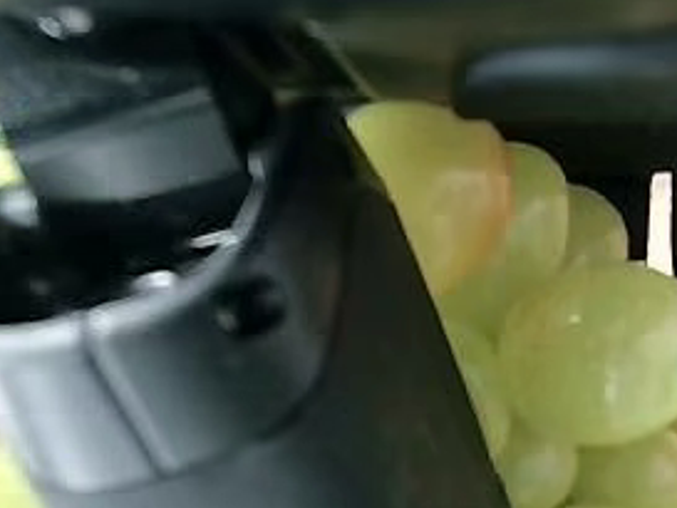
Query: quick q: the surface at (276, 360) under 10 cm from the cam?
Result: Yes.
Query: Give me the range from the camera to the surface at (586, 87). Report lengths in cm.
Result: 6.1 cm.
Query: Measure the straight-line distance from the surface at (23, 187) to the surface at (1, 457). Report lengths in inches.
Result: 1.8 in.
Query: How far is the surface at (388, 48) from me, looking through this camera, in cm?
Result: 6.4 cm.
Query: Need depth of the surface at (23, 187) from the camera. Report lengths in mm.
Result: 65 mm.
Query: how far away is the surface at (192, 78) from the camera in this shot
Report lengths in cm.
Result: 6.1 cm.
